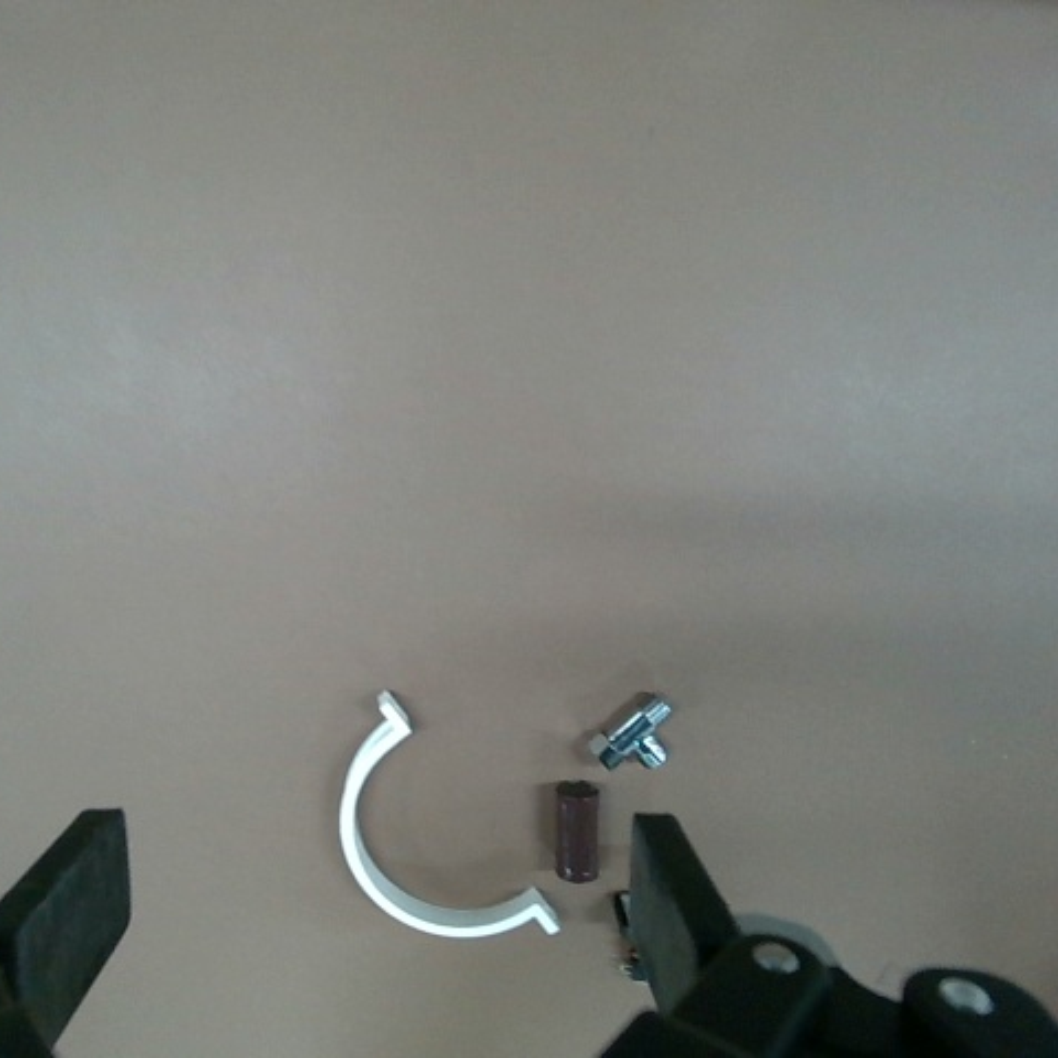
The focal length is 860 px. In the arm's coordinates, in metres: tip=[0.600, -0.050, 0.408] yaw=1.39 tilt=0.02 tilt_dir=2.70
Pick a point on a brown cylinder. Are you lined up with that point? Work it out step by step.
Brown cylinder: pixel (580, 799)
Going straight down, the gripper lands at: (415, 589)
Offset right in the picture ≈ 0.107 m
Offset up in the picture ≈ -0.141 m
Picture right, in the arm's axes = (cos(yaw), sin(yaw)) = (cos(1.39), sin(1.39)) = (0.180, 0.984)
Picture up, in the arm's axes = (-sin(yaw), cos(yaw)) = (-0.984, 0.180)
Move = offset right × picture right + offset up × picture up = 0.107 × (0.180, 0.984) + (-0.141) × (-0.984, 0.180) = (0.158, 0.080) m
New position = tip + move = (0.600, -0.050) + (0.158, 0.080) = (0.758, 0.030) m
Length of the move = √(0.158² + 0.080²) = 0.177 m
Lined up (within 0.02 m)? 0.177 ≥ 0.02, so no
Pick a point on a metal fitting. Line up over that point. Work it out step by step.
Metal fitting: pixel (633, 737)
Going straight down, the gripper lands at: (415, 589)
Offset right in the picture ≈ 0.142 m
Offset up in the picture ≈ -0.100 m
Picture right, in the arm's axes = (cos(yaw), sin(yaw)) = (cos(1.39), sin(1.39)) = (0.180, 0.984)
Picture up, in the arm's axes = (-sin(yaw), cos(yaw)) = (-0.984, 0.180)
Move = offset right × picture right + offset up × picture up = 0.142 × (0.180, 0.984) + (-0.100) × (-0.984, 0.180) = (0.124, 0.122) m
New position = tip + move = (0.600, -0.050) + (0.124, 0.122) = (0.724, 0.072) m
Length of the move = √(0.124² + 0.122²) = 0.174 m
Lined up before the move (within 0.02 m)? 0.174 ≥ 0.02, so no
